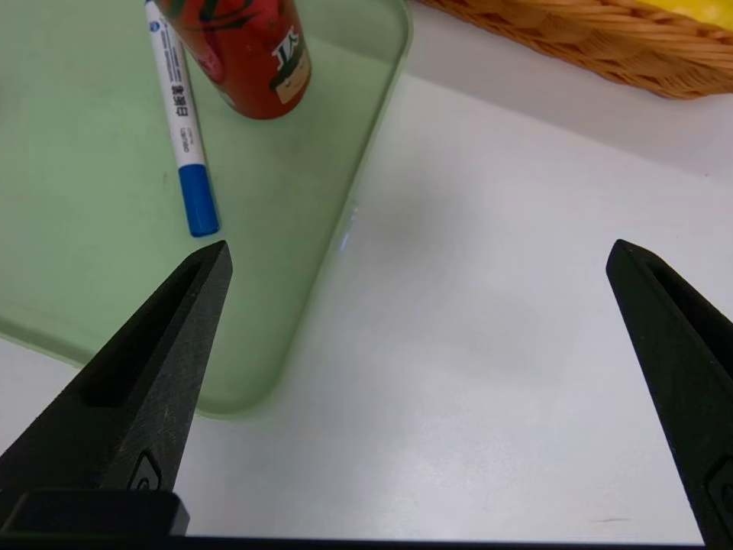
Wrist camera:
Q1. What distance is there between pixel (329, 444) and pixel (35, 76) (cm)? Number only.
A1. 27.9

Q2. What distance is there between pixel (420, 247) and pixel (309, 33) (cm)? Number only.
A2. 14.6

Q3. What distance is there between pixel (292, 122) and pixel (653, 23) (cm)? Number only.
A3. 18.8

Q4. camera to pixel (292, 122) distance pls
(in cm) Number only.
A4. 29.4

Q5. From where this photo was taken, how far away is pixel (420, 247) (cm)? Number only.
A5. 28.7

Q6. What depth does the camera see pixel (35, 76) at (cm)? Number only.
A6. 29.8

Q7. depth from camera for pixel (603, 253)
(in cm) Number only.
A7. 28.7

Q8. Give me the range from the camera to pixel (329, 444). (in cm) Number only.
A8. 27.4

